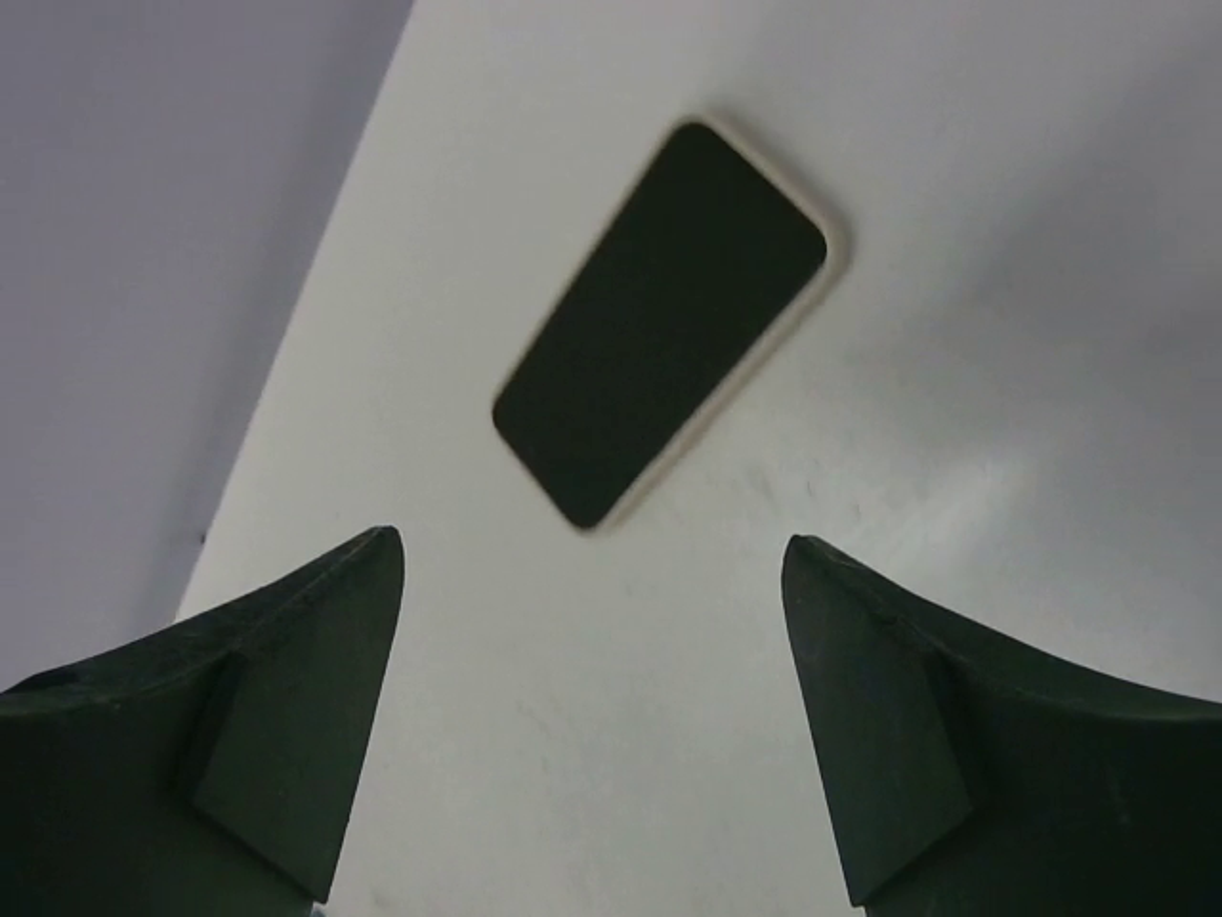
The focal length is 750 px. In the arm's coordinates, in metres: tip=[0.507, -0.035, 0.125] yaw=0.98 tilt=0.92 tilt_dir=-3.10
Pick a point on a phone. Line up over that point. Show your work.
Phone: at (711, 258)
Where the gripper would land: (816, 466)
Offset right in the image ≈ -0.033 m
Offset up in the image ≈ 0.065 m
Image right, in the arm's axes = (cos(yaw), sin(yaw)) = (cos(0.98), sin(0.98)) = (0.557, 0.830)
Image up, in the arm's axes = (-sin(yaw), cos(yaw)) = (-0.830, 0.557)
Move = offset right × image right + offset up × image up = -0.033 × (0.557, 0.830) + 0.065 × (-0.830, 0.557) = (-0.072, 0.009) m
Target = tip + move = (0.507, -0.035) + (-0.072, 0.009) = (0.435, -0.026) m
Length of the move = √((-0.072)² + 0.009²) = 0.073 m
Lined up before the move (within 0.02 m)? 0.073 ≥ 0.02, so no
